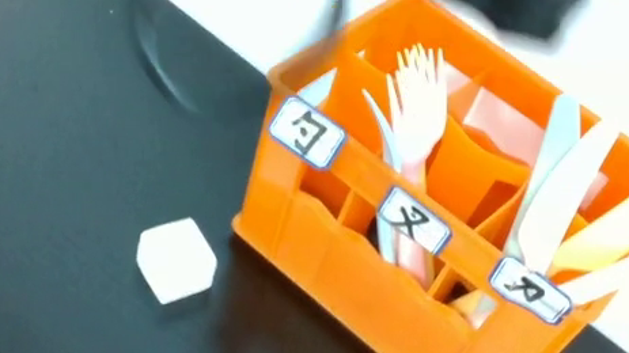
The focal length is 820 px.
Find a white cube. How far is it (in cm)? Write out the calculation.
Position in the image: (177, 259)
Endpoints: (159, 225), (193, 293)
Size in pixels = sqrt((193 - 159)^2 + (293 - 225)^2) = 76 px
True size ≈ 4.5 cm
Depth = focal length * true size / size in pixels = 820 * 4.5 / 76 = 48.6 cm
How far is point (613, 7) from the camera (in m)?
0.454
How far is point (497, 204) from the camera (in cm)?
46.2
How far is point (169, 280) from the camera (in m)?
0.467
